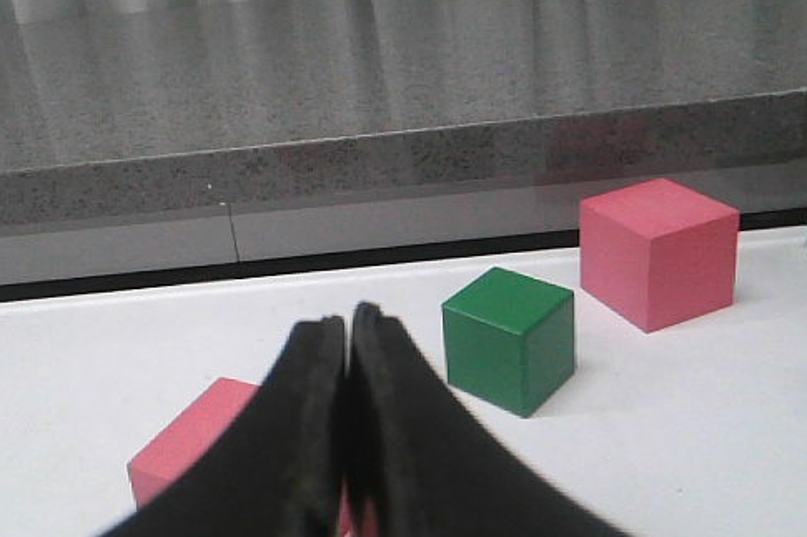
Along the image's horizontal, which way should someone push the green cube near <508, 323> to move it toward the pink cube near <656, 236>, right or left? right
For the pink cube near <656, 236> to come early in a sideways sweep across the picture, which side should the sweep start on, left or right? right
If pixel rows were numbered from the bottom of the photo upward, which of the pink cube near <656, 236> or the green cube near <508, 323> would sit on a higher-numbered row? the pink cube
